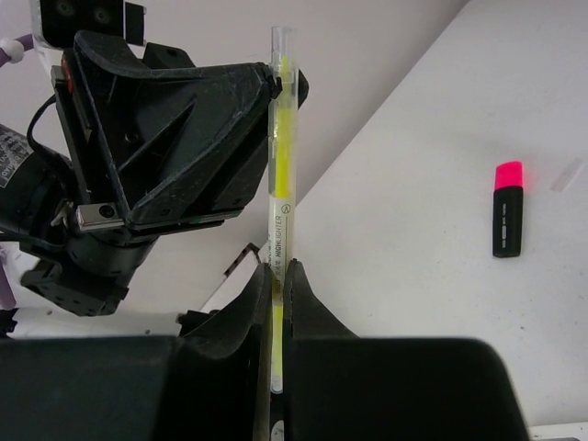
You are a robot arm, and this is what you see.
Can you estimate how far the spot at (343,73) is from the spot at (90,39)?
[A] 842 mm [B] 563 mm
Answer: [B] 563 mm
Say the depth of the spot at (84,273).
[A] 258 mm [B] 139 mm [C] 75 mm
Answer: [A] 258 mm
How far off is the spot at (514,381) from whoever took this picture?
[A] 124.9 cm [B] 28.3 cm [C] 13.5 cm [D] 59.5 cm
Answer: [B] 28.3 cm
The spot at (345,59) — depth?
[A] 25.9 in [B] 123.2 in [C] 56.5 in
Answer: [A] 25.9 in
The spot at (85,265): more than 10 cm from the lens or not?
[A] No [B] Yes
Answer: [B] Yes
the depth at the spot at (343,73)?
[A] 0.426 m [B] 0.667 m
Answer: [B] 0.667 m
